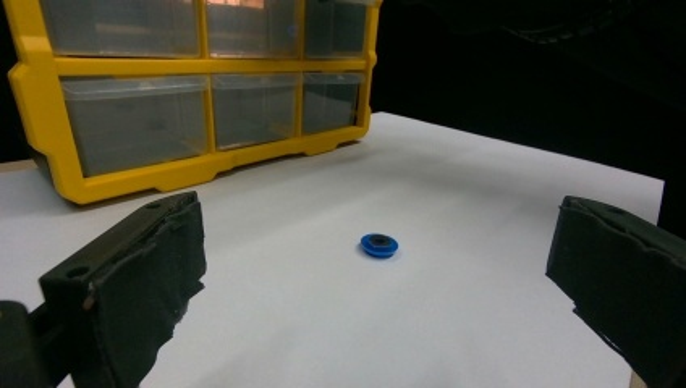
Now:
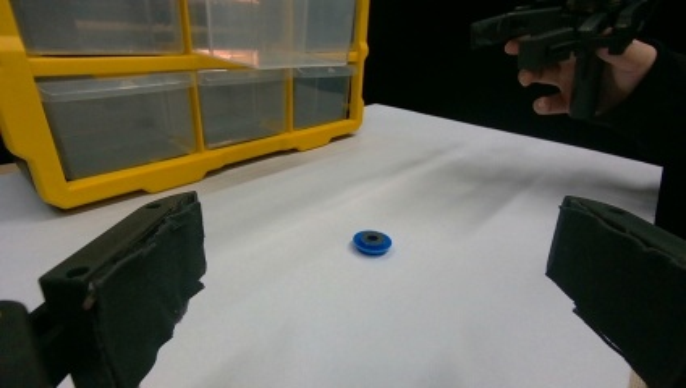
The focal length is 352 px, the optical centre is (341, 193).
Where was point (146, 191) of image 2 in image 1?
[158, 190]
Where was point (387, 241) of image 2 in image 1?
[394, 244]
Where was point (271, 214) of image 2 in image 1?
[279, 215]
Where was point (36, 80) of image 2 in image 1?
[60, 79]
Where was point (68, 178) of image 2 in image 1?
[85, 175]
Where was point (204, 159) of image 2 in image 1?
[215, 160]
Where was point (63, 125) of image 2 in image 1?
[83, 123]
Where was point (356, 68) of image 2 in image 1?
[364, 76]
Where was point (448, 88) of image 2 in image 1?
[454, 98]
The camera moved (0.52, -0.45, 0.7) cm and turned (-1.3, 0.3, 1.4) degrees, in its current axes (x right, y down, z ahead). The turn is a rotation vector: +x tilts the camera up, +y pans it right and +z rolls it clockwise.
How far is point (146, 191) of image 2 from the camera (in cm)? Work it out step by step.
Match in image 1: (158, 190)
Lens distortion: small
Corrected for the turn = (158, 190) rotated by (1.3, -0.3, -1.4) degrees = (155, 187)
Disparity in x = 155 - 146 = 9 px, too small to triangulate
Depth ≈ 32.3 cm
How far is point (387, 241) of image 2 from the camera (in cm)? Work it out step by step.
Match in image 1: (394, 244)
Lens distortion: small
Corrected for the turn = (394, 244) rotated by (1.3, -0.3, -1.4) degrees = (393, 235)
Disparity in x = 393 - 387 = 6 px, too small to triangulate
Depth ≈ 26.4 cm
